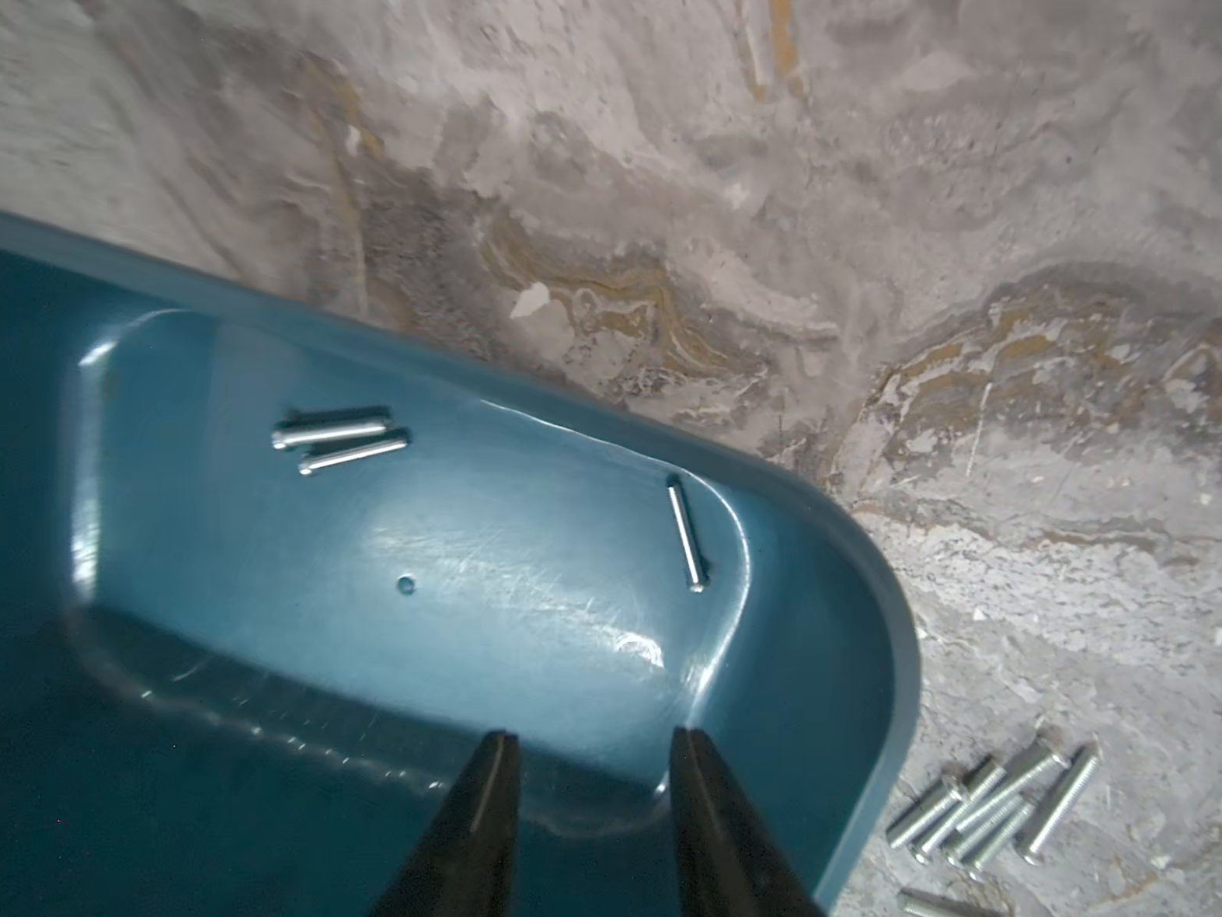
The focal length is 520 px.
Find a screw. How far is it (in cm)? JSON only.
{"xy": [1067, 791], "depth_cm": 18.2}
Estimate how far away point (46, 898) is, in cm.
13.1
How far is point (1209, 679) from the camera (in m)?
0.173
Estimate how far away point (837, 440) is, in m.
0.160
